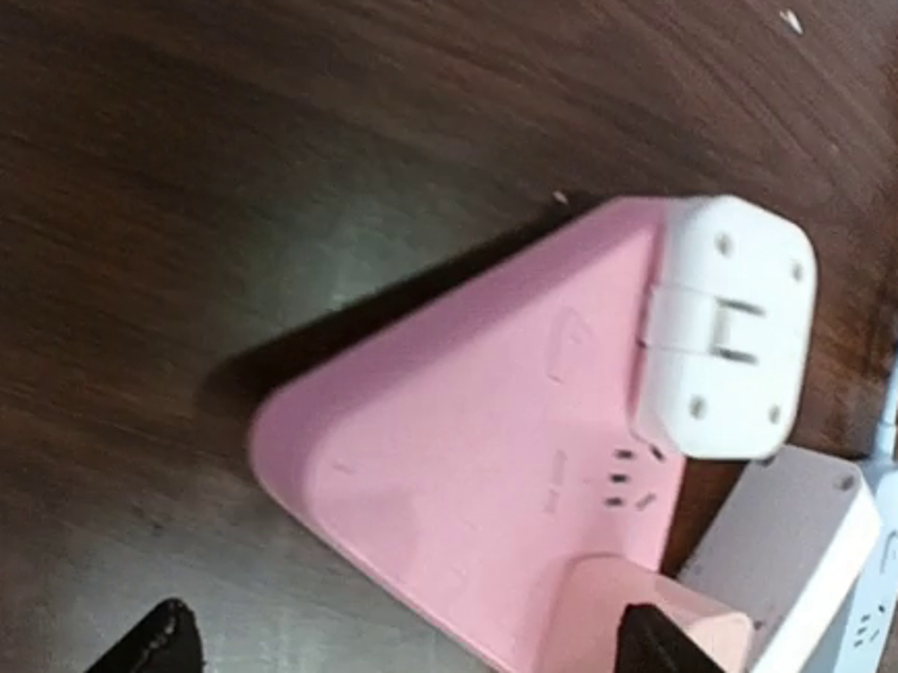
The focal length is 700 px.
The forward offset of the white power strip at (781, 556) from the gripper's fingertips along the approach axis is 78 millimeters.
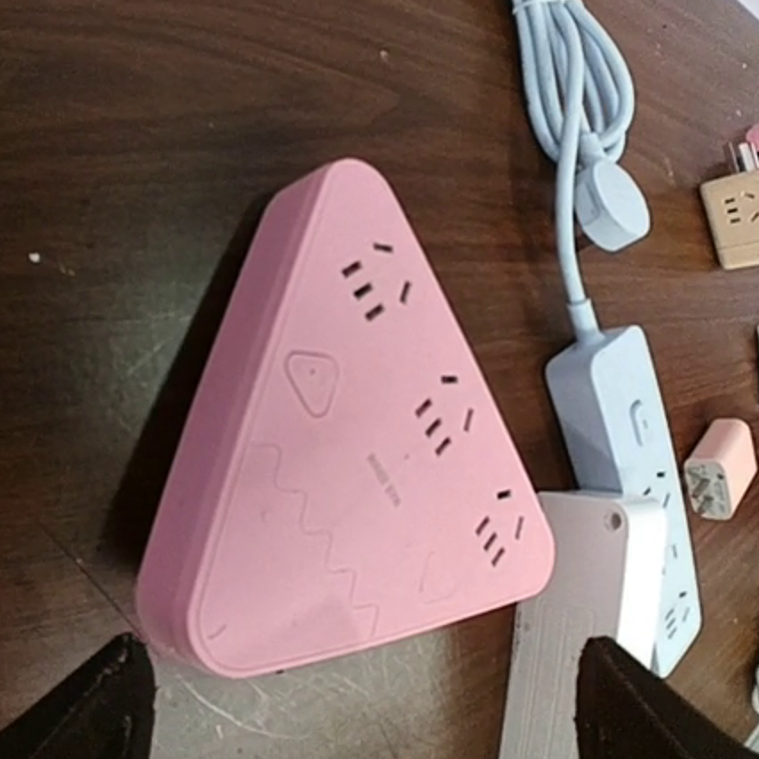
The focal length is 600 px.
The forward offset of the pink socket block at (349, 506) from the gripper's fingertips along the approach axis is 49 millimeters.
